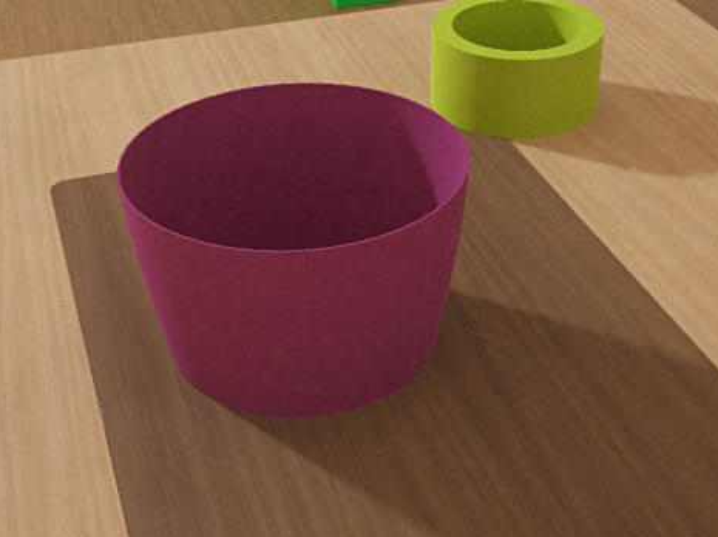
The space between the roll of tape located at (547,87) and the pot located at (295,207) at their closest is 14.1 centimeters.
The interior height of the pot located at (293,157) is 8.5 centimeters.
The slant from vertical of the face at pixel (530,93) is 0 deg.
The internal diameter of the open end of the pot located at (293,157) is 14.1 centimeters.
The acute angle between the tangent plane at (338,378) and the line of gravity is 10 deg.
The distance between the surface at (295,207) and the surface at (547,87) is 18.0 centimeters.
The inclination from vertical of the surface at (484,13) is 1 deg.
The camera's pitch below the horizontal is 33 deg.
